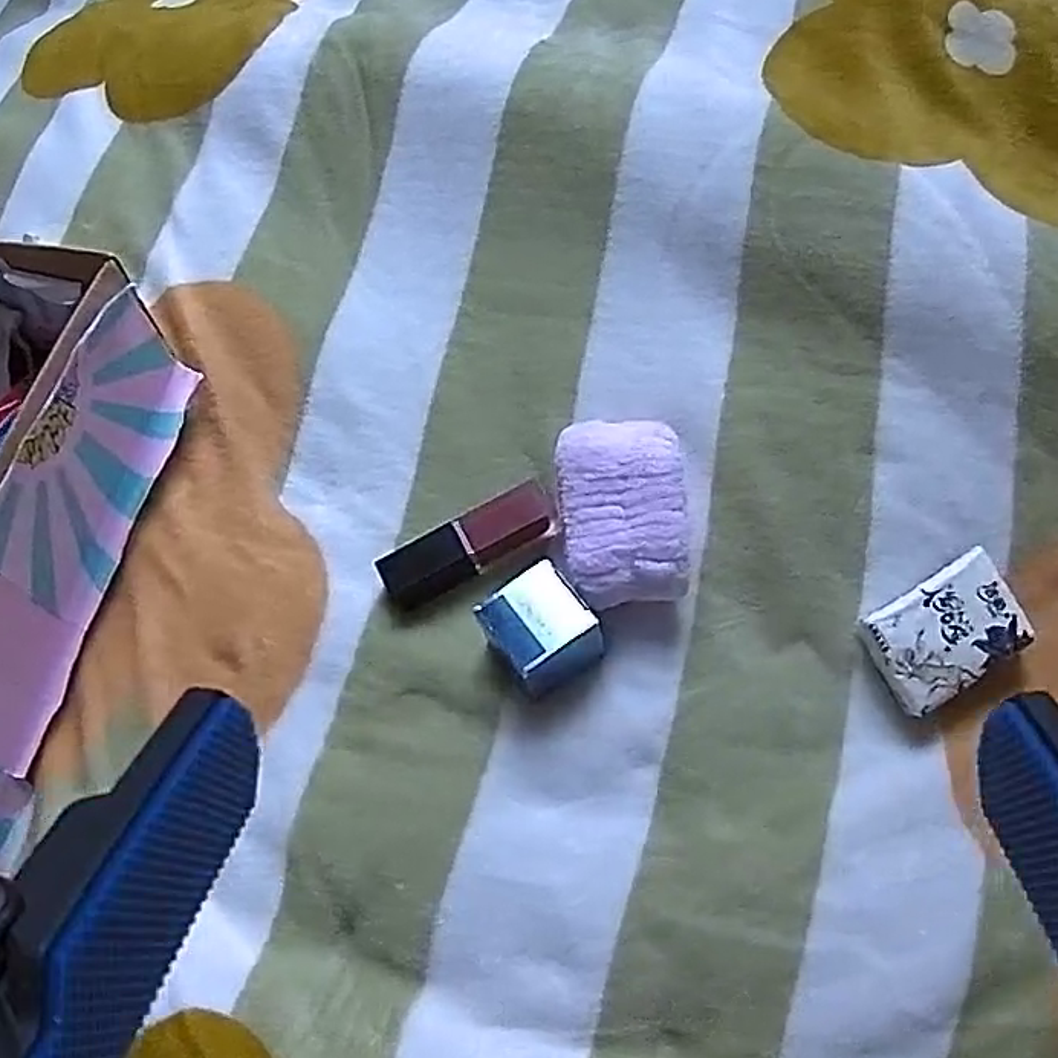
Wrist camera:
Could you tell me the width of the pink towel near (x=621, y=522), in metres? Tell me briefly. The width of the pink towel near (x=621, y=522) is 0.050 metres.
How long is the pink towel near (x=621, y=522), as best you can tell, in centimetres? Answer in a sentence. Physically, the pink towel near (x=621, y=522) is about 7.1 centimetres in length.
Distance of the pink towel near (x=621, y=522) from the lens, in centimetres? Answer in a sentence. Relative to the camera, the pink towel near (x=621, y=522) sits at a depth of 36.1 centimetres.
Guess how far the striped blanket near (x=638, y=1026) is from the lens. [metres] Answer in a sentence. Along the camera's viewing axis, the striped blanket near (x=638, y=1026) is 0.298 metres out.
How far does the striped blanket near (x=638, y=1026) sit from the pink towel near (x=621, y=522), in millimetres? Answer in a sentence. The vector from the pink towel near (x=621, y=522) to the striped blanket near (x=638, y=1026) has a length of 196 millimetres.
